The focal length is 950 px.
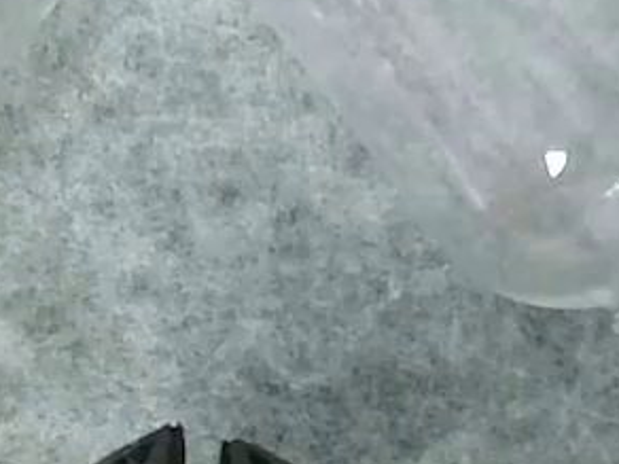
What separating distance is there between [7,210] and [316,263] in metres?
0.049

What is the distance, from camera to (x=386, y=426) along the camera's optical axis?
140 mm

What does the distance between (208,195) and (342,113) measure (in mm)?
25

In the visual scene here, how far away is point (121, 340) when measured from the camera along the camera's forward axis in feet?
0.470

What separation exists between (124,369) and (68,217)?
0.084 feet

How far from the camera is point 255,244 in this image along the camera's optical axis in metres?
0.147

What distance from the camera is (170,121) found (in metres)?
0.152

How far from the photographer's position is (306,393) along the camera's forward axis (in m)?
0.141

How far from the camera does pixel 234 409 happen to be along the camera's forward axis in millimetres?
140

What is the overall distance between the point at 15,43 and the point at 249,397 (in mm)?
69

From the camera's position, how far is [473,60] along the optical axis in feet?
0.503

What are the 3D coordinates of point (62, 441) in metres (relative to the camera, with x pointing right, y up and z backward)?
(-0.037, -0.031, -0.139)

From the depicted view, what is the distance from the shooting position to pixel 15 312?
0.474 feet

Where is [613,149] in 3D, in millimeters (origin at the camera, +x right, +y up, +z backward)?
(46, 12, -149)

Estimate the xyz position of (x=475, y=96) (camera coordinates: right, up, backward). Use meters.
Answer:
(0.026, 0.021, -0.152)

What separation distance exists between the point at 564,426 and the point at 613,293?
0.022 metres

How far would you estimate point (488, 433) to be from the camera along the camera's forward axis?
0.457ft
